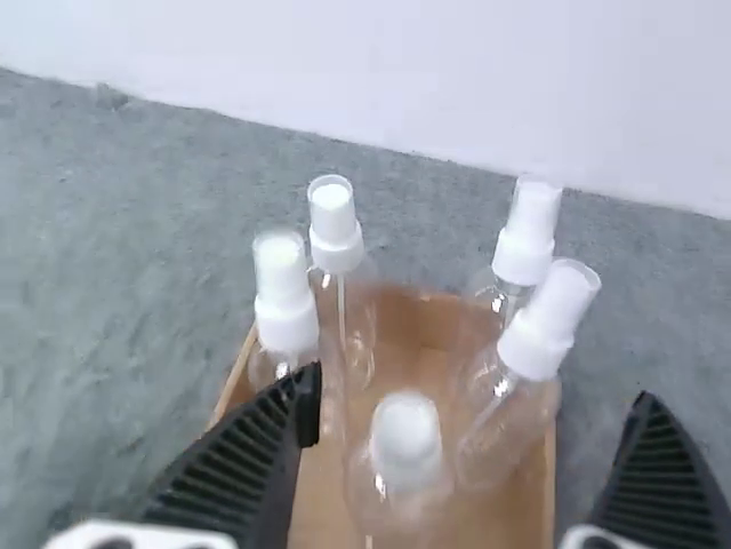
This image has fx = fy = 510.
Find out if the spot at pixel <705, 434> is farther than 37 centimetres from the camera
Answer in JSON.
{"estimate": false}
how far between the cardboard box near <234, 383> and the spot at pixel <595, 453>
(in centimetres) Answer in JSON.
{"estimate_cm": 19.1}
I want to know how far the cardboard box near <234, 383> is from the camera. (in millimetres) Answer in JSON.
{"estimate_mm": 261}
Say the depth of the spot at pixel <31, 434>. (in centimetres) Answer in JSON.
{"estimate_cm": 28.0}
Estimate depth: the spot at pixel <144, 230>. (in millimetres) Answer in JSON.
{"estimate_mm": 391}
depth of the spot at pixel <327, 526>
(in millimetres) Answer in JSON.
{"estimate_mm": 253}
